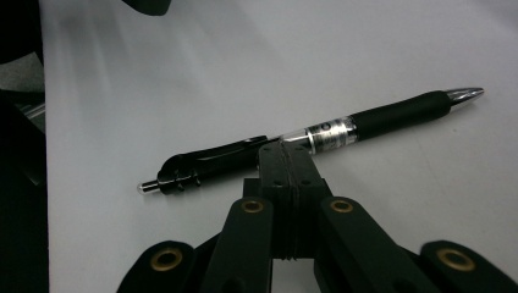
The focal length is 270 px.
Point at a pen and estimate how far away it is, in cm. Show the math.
Position in the image: (191, 167)
Endpoints: (157, 178), (483, 90)
Size in the image = √((483 - 157)² + (178 - 90)²) = 338 px
Physical size ≈ 14.4 cm
Distance = focal length × physical size / size in the image = 270 × 14.4 / 338 = 11.5 cm
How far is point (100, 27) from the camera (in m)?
0.193
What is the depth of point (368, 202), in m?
0.103
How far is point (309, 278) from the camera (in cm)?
9.3
